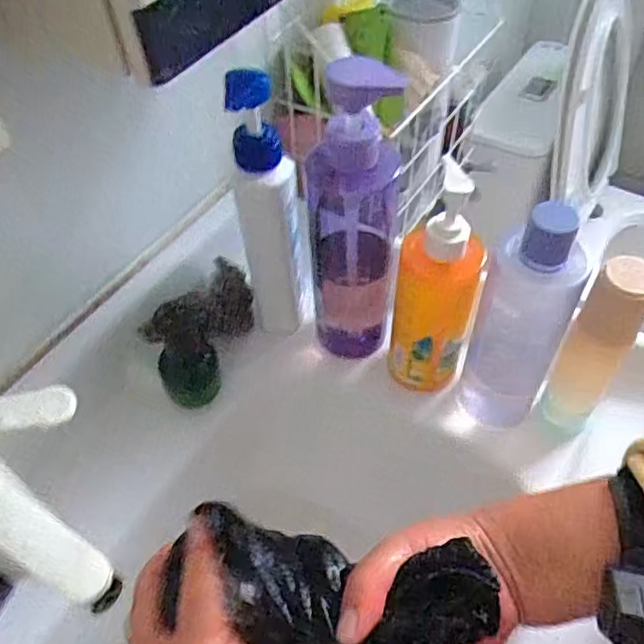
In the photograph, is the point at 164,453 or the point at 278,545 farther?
the point at 164,453

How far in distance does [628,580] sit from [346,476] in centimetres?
29.6

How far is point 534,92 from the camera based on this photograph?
1096 millimetres

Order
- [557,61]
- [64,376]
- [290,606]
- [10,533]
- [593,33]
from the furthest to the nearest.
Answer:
[557,61] → [593,33] → [64,376] → [10,533] → [290,606]

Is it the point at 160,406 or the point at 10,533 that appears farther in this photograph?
the point at 160,406

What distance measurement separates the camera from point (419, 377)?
514 mm

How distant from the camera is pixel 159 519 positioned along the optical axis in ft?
1.715

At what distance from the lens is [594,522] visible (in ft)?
1.004

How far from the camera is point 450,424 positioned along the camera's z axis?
1.678 feet

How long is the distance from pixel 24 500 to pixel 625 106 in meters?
1.348

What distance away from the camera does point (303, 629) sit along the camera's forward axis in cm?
29.0

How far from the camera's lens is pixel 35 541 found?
0.343 metres

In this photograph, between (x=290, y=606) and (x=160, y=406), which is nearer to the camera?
(x=290, y=606)

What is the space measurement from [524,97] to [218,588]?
1066mm

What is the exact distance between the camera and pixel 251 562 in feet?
1.003

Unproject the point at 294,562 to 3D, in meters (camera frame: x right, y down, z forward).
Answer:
(-0.015, 0.126, 0.311)

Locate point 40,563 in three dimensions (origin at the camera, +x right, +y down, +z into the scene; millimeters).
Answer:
(-160, 137, 337)

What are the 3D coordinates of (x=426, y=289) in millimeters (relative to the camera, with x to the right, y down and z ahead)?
(77, -24, 436)

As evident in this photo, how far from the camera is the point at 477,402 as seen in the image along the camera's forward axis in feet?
1.658

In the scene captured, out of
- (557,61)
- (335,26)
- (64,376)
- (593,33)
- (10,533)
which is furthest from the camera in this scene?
(557,61)

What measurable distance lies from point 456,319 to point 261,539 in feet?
0.746

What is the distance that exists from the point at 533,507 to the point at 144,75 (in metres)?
0.319

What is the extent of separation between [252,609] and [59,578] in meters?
0.122
